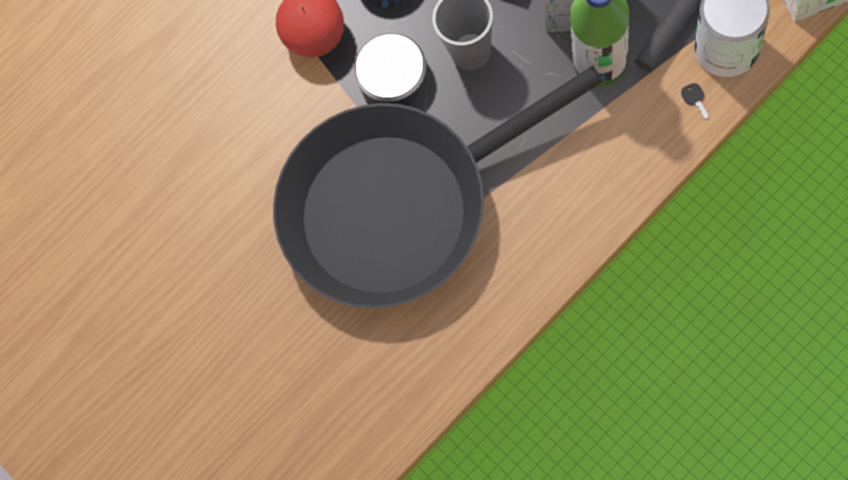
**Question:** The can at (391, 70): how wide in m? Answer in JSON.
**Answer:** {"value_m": 0.09}

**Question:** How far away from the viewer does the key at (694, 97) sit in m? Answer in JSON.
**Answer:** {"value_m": 1.54}

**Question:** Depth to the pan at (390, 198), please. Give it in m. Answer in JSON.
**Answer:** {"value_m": 1.56}

